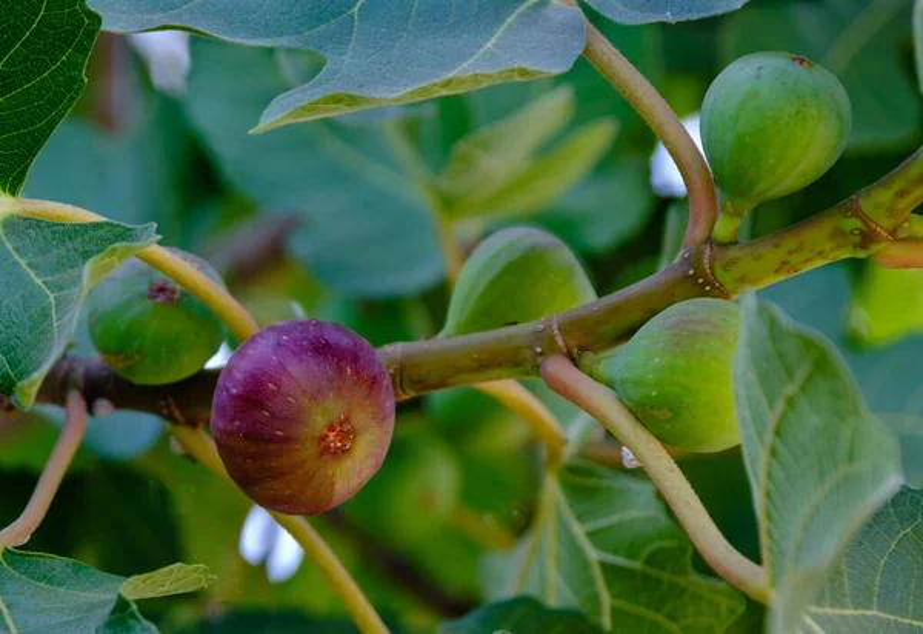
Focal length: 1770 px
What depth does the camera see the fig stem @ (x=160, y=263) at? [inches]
17.2in
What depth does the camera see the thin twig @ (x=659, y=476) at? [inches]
15.8in
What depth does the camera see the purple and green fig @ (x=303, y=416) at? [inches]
16.4in
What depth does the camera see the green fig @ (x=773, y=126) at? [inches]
16.7in
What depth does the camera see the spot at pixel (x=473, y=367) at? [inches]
17.8in
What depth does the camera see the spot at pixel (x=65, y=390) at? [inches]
19.1in
